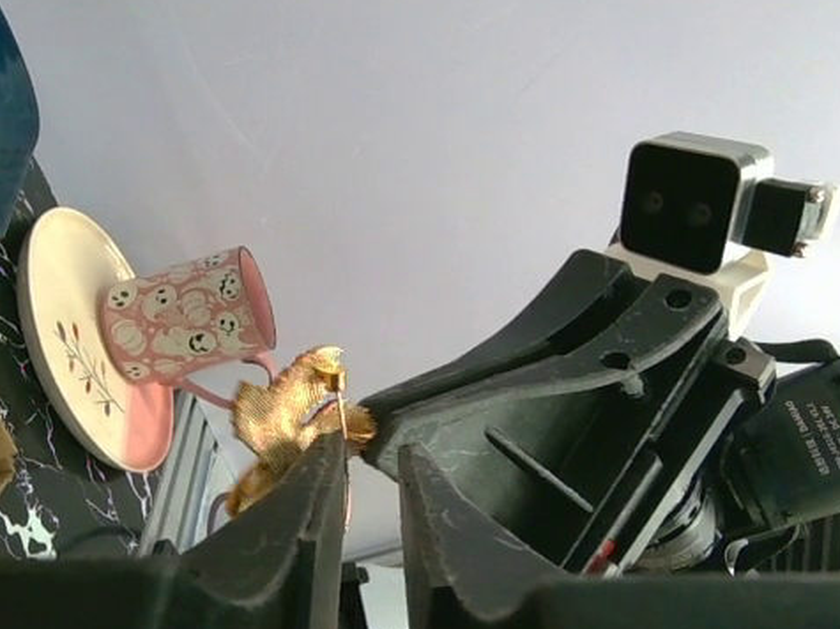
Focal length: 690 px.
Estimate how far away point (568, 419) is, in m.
0.200
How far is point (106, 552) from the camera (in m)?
0.463
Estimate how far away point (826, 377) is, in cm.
25.9
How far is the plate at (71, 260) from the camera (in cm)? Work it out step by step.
Actual size ~ 19.8 cm
Edges: (47, 210), (133, 470)
Size in pixels = sqrt((133 - 47)**2 + (470 - 210)**2) = 274 px
Distance = focal length * actual size / size in pixels = 690 * 19.8 / 274 = 49.9 cm
